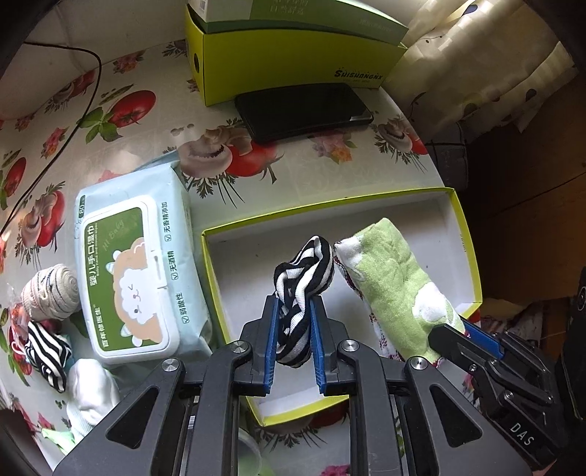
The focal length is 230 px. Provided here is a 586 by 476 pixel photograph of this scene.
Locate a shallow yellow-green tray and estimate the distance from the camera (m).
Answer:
(249,278), 0.181 m

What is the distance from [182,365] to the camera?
6.7cm

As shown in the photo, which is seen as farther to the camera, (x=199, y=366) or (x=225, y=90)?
(x=225, y=90)

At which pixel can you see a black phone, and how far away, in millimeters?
[303, 109], 223 millimeters

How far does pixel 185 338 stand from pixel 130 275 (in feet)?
0.153

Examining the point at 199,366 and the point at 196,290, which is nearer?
the point at 199,366

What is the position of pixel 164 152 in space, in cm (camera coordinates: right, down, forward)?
(-12.7, -9.4, 18.6)

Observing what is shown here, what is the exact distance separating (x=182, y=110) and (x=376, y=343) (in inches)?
12.63

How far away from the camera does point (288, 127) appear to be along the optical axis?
0.213m

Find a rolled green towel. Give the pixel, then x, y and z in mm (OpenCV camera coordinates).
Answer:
(396, 286), at (64, 25, 126)

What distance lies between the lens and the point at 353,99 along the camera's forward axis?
246mm

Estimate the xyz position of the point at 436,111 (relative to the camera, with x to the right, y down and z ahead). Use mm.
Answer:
(275, -256, 307)

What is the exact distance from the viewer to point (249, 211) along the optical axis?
7.64 inches

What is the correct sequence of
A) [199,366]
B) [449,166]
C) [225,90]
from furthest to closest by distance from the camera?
[449,166] > [225,90] > [199,366]

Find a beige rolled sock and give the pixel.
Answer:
(51, 293)

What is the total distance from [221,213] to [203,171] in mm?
47

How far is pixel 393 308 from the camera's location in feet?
0.404

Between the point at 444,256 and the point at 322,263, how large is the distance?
0.668 ft

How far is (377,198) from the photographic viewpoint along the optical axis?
0.637 ft

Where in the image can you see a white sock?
(91, 388)

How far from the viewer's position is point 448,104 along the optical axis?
0.278 meters

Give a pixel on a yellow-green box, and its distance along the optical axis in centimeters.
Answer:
(293,62), 18.9 centimeters

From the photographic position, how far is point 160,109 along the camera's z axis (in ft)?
0.638
